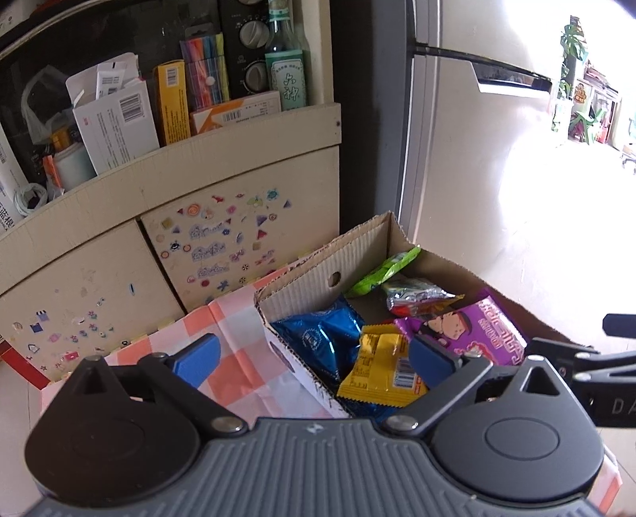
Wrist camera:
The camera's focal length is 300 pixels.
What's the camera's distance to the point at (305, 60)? 0.316 m
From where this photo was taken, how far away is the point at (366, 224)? 0.321 m
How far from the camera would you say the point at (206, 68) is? 0.282 m
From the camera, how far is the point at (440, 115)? 0.295 m
